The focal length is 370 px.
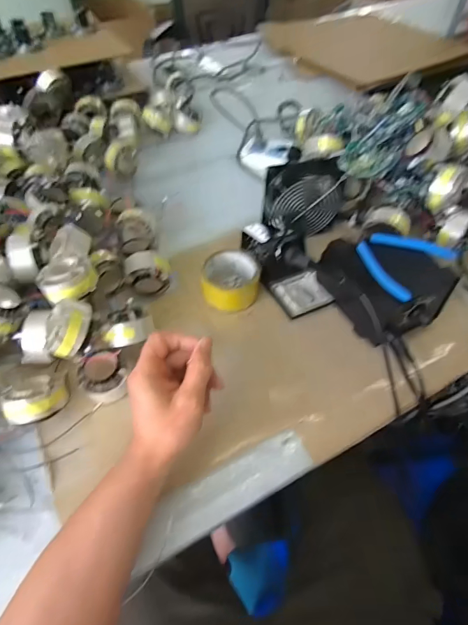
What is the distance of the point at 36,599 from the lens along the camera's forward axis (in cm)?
28.0

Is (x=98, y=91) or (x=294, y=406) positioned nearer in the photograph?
(x=294, y=406)

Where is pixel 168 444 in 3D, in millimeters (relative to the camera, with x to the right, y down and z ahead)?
(-60, 123, 331)

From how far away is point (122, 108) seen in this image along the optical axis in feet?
2.850

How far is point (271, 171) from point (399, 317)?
11.23 inches

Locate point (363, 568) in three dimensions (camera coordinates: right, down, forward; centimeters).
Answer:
(17.9, 35.5, 49.0)

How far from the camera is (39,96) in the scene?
80.0 centimetres

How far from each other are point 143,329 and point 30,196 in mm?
316

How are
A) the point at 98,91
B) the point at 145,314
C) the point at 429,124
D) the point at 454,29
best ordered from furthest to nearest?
the point at 454,29 > the point at 98,91 > the point at 429,124 > the point at 145,314

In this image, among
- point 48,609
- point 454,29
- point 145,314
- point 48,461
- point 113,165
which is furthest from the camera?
point 454,29

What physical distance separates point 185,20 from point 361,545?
2299mm

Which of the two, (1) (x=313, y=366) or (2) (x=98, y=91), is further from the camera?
(2) (x=98, y=91)

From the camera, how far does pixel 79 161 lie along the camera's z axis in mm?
732

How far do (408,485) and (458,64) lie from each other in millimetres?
1265

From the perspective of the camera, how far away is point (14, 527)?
361mm

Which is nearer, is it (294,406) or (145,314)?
(145,314)

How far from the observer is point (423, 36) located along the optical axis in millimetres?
1204

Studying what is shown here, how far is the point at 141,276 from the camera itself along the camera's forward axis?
52.4 centimetres

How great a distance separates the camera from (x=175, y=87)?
90.9 cm

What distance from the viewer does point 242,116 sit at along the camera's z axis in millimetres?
898

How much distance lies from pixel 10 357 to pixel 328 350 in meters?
0.459

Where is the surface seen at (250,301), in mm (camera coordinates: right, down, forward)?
(25, -14, 561)

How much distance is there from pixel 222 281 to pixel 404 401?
303mm
